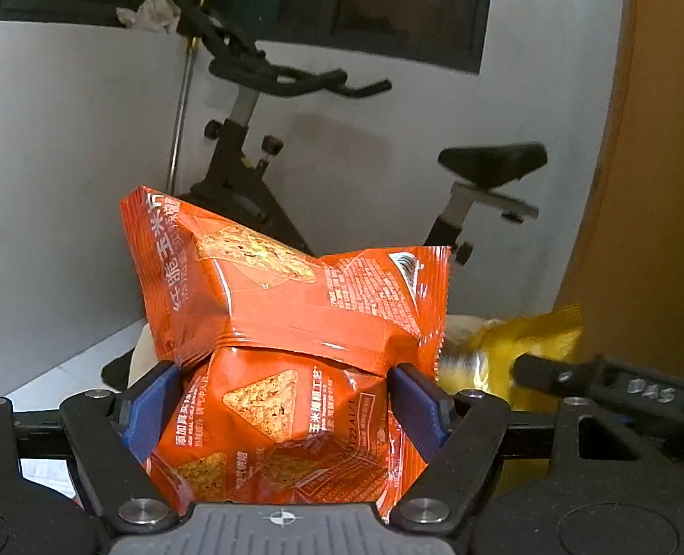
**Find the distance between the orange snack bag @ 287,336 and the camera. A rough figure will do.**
Looking through the camera, the orange snack bag @ 287,336 is about 124 mm away.

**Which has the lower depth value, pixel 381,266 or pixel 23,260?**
When pixel 381,266 and pixel 23,260 are compared by distance to the camera, the closer is pixel 381,266.

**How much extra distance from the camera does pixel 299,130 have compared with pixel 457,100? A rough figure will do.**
Along the viewing axis, pixel 299,130 lies beyond pixel 457,100 by 198 mm.

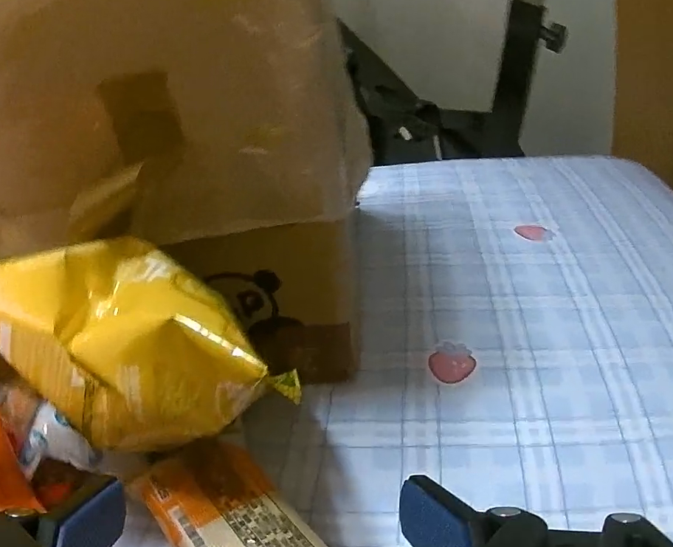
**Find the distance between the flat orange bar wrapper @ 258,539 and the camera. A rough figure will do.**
Looking through the camera, the flat orange bar wrapper @ 258,539 is about 164 mm away.

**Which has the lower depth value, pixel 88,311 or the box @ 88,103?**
When pixel 88,311 and the box @ 88,103 are compared by distance to the camera, the closer is pixel 88,311.

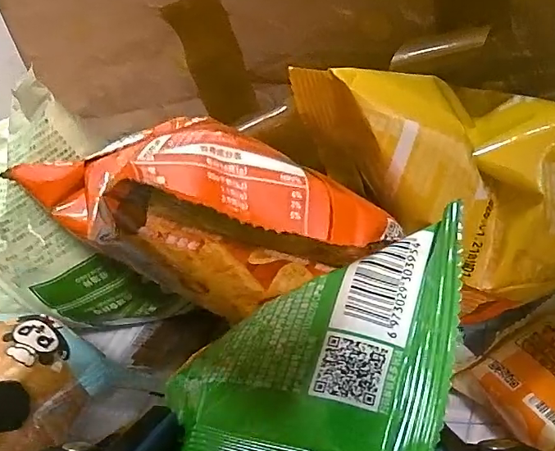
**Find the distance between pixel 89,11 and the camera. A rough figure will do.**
Looking through the camera, pixel 89,11 is about 269 mm away.

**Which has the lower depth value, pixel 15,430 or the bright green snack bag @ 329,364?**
When pixel 15,430 and the bright green snack bag @ 329,364 are compared by distance to the camera, the closer is the bright green snack bag @ 329,364.

